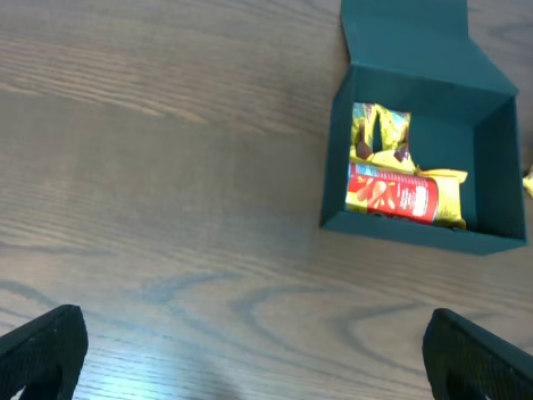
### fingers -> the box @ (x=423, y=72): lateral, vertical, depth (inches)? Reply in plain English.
Roughly 7.8 inches right, 0.5 inches up and 14.8 inches forward.

